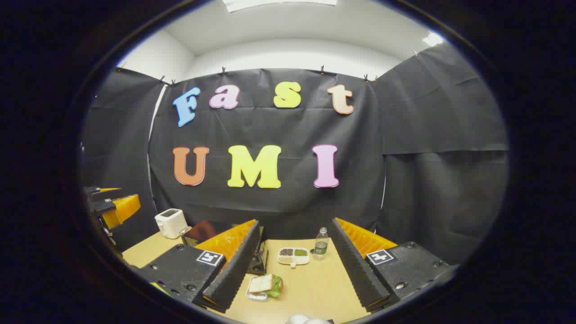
How far from the camera would you say point <309, 140> is, in centimetres?
Answer:
90.8 cm
What is the distance between the camera and point <267, 272>, in centimetres?
Answer:
46.8 cm
Which is farther away in this picture, point <180, 139> or point <310, 79>?
Answer:
point <310, 79>
In the actual world, point <287, 176> is how far from point <267, 272>, in centimetres?
Answer:
62.6 cm
